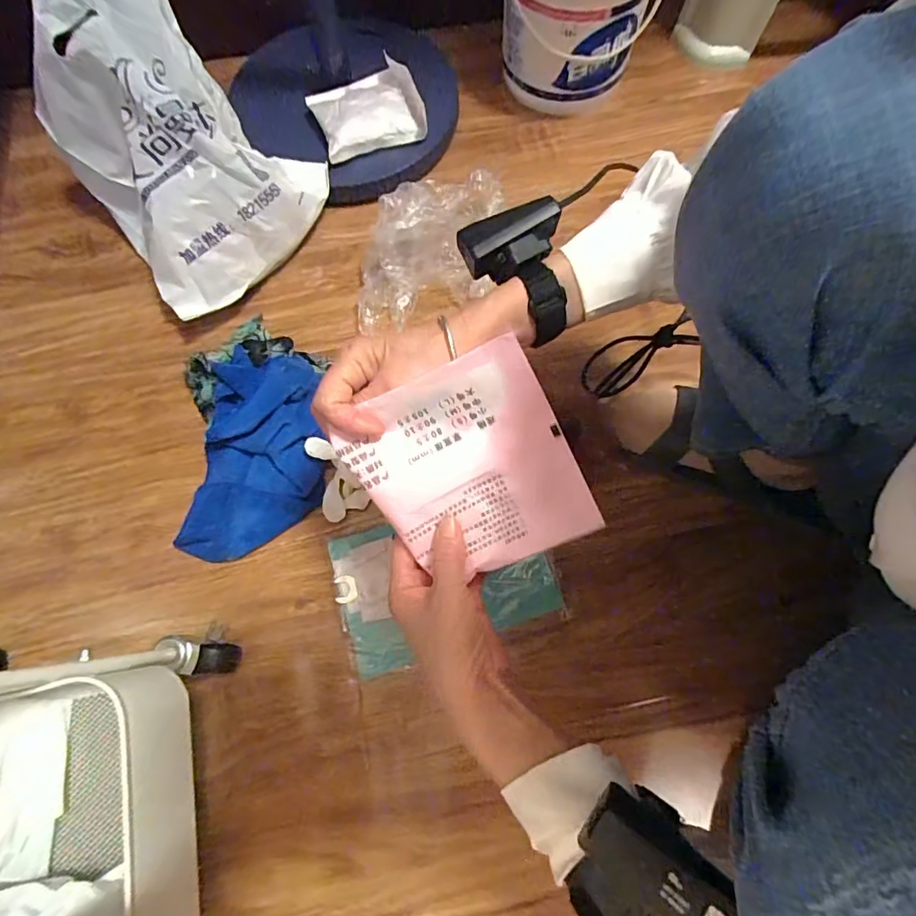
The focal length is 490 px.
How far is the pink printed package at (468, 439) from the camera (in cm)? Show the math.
Edge pixels: (423, 375), (514, 564)
True size ~ 14.4 cm
Size in pixels = sqrt((514 - 423)**2 + (564 - 375)**2) = 210 px
Distance = focal length * true size / size in pixels = 490 * 14.4 / 210 = 33.6 cm
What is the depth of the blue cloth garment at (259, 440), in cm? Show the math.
Edge pixels: (254, 318), (237, 560)
True size ~ 26.4 cm
Size in pixels = sqrt((254 - 237)**2 + (560 - 318)**2) = 243 px
Distance = focal length * true size / size in pixels = 490 * 26.4 / 243 = 53.2 cm
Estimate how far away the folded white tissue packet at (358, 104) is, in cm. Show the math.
Edge pixels: (322, 132), (420, 94)
True size ~ 13.3 cm
Size in pixels = sqrt((420 - 322)**2 + (132 - 94)**2) = 105 px
Distance = focal length * true size / size in pixels = 490 * 13.3 / 105 = 62.1 cm
